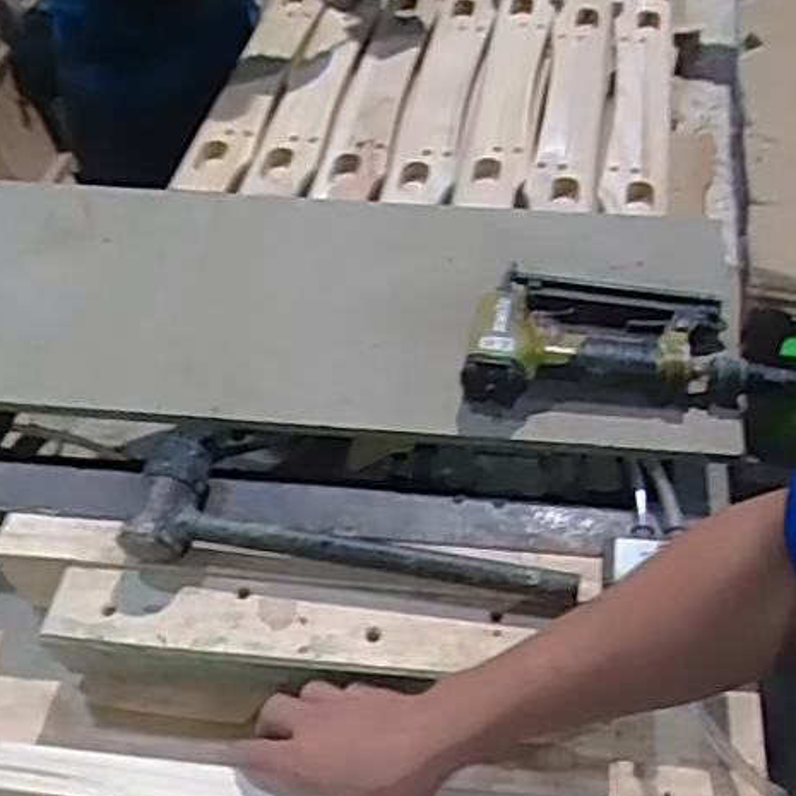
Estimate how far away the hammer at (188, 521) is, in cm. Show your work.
Opposite edges: (120, 532), (580, 579)
Real span across the view ~ 34.1 cm
Span in the image = sqrt((580 - 120)**2 + (579 - 532)**2) = 462 px
Focal length ~ 950 px
Depth = focal length * real span / span in the image = 950 * 34.1 / 462 = 70.1 cm
